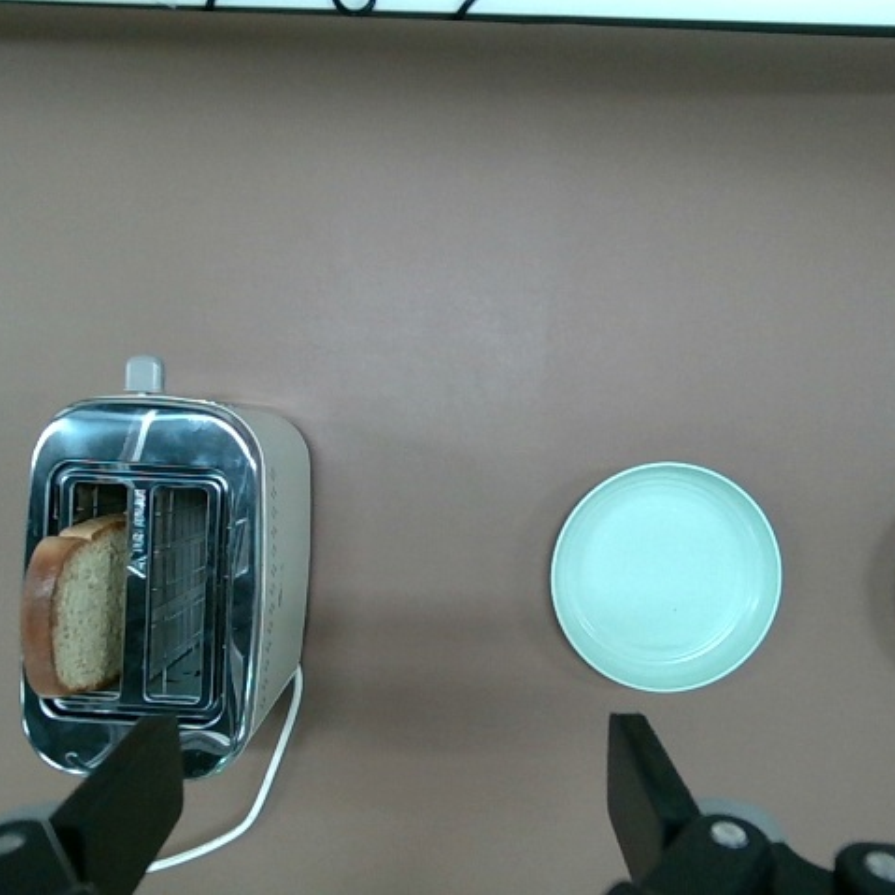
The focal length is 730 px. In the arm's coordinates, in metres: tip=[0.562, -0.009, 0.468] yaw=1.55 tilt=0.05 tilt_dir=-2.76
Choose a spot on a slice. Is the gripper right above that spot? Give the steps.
Slice: pixel (73, 587)
Where the gripper would land: (442, 500)
Error right in the image ≈ -0.218 m
Error up in the image ≈ -0.026 m
Image right, in the arm's axes = (cos(yaw), sin(yaw)) = (cos(1.55), sin(1.55)) = (0.021, 1.000)
Image up, in the arm's axes = (-sin(yaw), cos(yaw)) = (-1.000, 0.021)
Move = error right × image right + error up × image up = -0.218 × (0.021, 1.000) + (-0.026) × (-1.000, 0.021) = (0.021, -0.219) m
New position = tip + move = (0.562, -0.009) + (0.021, -0.219) = (0.583, -0.228) m
Length of the move = √(0.021² + (-0.219)²) = 0.220 m
Lined up (within 0.02 m)? 0.220 ≥ 0.02, so no
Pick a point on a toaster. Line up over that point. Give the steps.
Toaster: pixel (206, 475)
Where the gripper would land: (442, 500)
Error right in the image ≈ -0.146 m
Error up in the image ≈ 0.038 m
Image right, in the arm's axes = (cos(yaw), sin(yaw)) = (cos(1.55), sin(1.55)) = (0.021, 1.000)
Image up, in the arm's axes = (-sin(yaw), cos(yaw)) = (-1.000, 0.021)
Move = error right × image right + error up × image up = -0.146 × (0.021, 1.000) + 0.038 × (-1.000, 0.021) = (-0.041, -0.145) m
New position = tip + move = (0.562, -0.009) + (-0.041, -0.145) = (0.521, -0.154) m
Length of the move = √((-0.041)² + (-0.145)²) = 0.151 m
Lined up before moving (within 0.02 m)? 0.151 ≥ 0.02, so no
